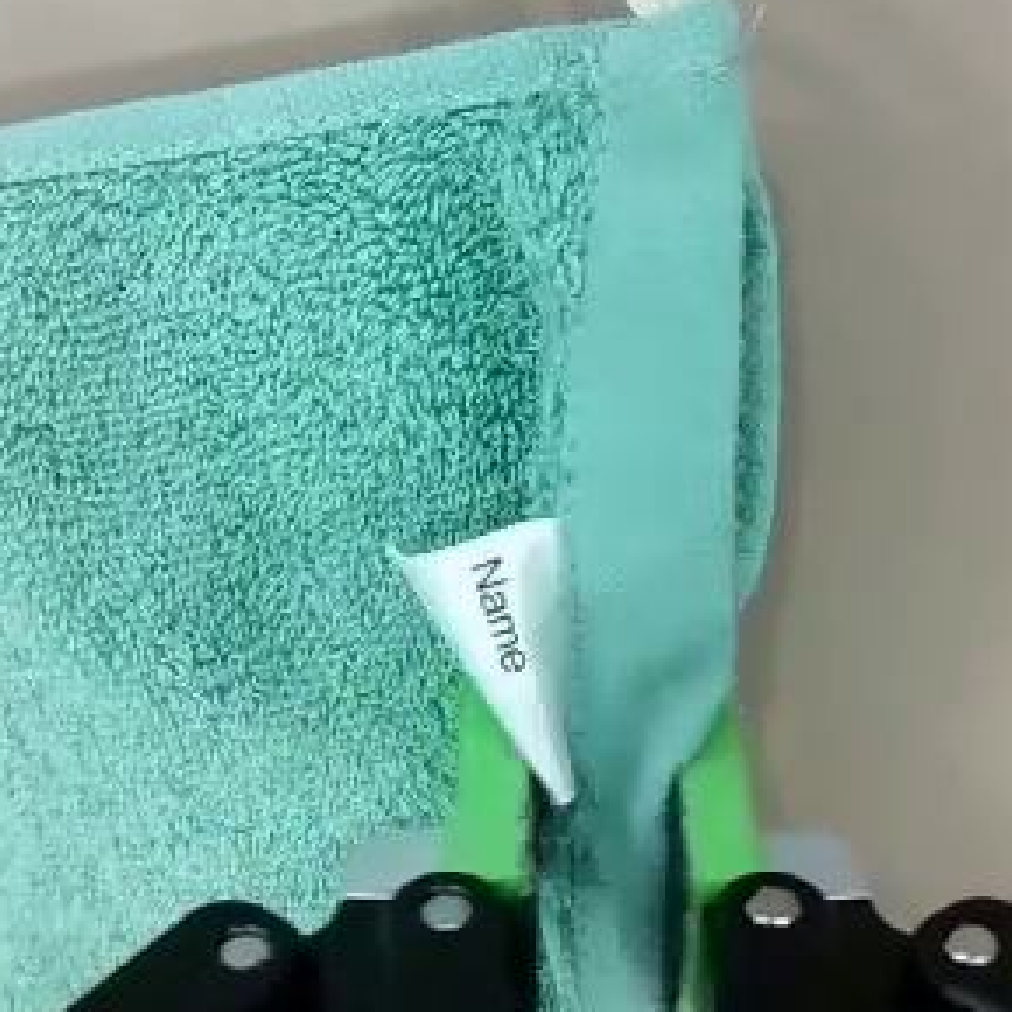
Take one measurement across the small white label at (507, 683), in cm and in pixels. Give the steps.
Physical size: about 2.3 cm
Endpoints: (476, 540), (525, 762)
Size in the image = sqrt((525 - 476)^2 + (762 - 540)^2) = 227 px
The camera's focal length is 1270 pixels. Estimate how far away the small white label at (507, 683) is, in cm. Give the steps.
Depth = focal length * physical size / size in the image = 1270 * 2.3 / 227 = 12.9 cm
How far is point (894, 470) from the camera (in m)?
0.15
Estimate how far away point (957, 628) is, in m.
0.15
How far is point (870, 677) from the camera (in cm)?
15.7
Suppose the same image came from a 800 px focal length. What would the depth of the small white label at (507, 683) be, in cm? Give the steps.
Depth = focal length * physical size / size in the image = 800 * 2.3 / 227 = 8.1 cm
